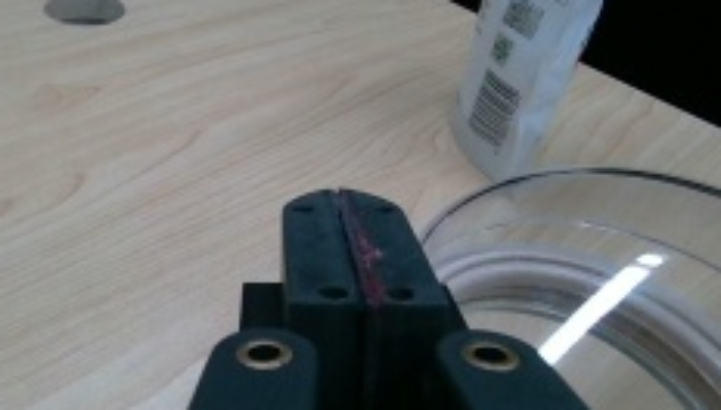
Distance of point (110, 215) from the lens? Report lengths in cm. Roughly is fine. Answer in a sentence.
The estimated depth of point (110, 215) from the camera is 27 cm.

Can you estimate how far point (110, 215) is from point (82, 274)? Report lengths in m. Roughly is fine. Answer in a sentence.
The distance separating point (82, 274) and point (110, 215) is roughly 0.04 m.

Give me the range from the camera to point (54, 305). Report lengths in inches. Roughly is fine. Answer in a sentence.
Point (54, 305) is at a depth of 9 in.

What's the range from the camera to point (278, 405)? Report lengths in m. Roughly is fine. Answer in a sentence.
The estimated depth of point (278, 405) from the camera is 0.06 m.

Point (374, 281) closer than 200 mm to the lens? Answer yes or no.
yes

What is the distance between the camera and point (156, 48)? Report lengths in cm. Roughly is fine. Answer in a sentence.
The range from the camera to point (156, 48) is 39 cm.

